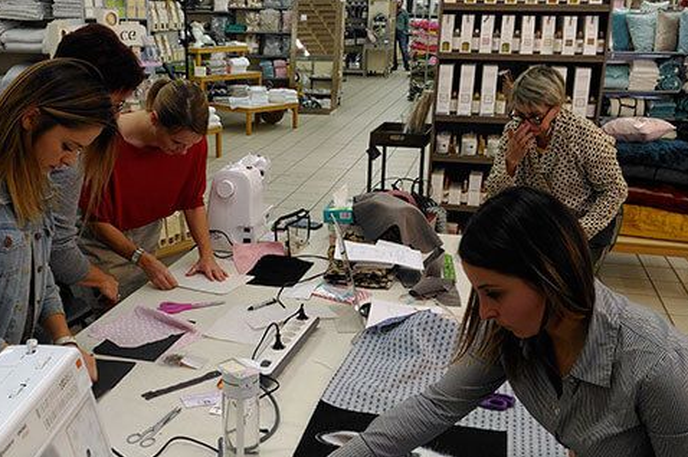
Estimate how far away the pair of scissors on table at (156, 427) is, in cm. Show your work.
Endpoints: (127, 442), (182, 407)
Physical size ≈ 15.0 cm
Apparent size = sqrt((182 - 127)^2 + (442 - 407)^2) = 65 px
Focal length ≈ 760 px
Depth = focal length * physical size / apparent size = 760 * 15.0 / 65 = 175.4 cm
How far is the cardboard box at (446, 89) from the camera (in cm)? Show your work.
Endpoints: (447, 63), (442, 114)
Physical size ≈ 34.2 cm
Apparent size = sqrt((447 - 442)^2 + (114 - 63)^2) = 51 px
Depth = focal length * physical size / apparent size = 760 * 34.2 / 51 = 509.6 cm
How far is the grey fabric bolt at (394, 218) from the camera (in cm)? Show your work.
Endpoints: (353, 223), (442, 241)
Physical size ≈ 34.7 cm
Apparent size = sqrt((442 - 353)^2 + (241 - 223)^2) = 91 px
Depth = focal length * physical size / apparent size = 760 * 34.7 / 91 = 289.8 cm
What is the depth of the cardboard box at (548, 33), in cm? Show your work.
Endpoints: (549, 15), (546, 54)
Physical size ≈ 24.9 cm
Apparent size = sqrt((549 - 546)^2 + (54 - 15)^2) = 39 px
Depth = focal length * physical size / apparent size = 760 * 24.9 / 39 = 485.2 cm
